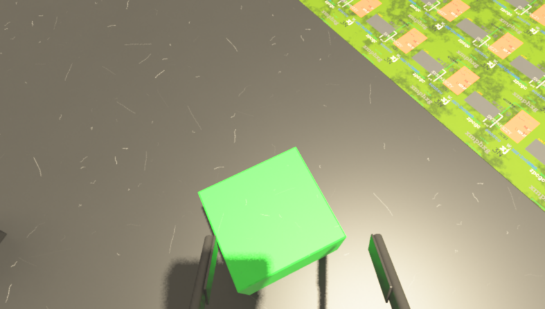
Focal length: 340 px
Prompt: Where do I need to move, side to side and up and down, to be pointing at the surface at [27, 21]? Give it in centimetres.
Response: left 27.3 centimetres, then up 5.2 centimetres

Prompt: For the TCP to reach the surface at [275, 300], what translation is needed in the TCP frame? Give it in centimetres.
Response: left 0.7 centimetres, then down 9.2 centimetres, then forward 3.5 centimetres

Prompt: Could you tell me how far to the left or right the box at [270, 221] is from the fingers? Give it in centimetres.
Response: left 1.0 centimetres

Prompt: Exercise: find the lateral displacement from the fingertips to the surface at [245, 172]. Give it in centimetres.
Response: left 2.7 centimetres

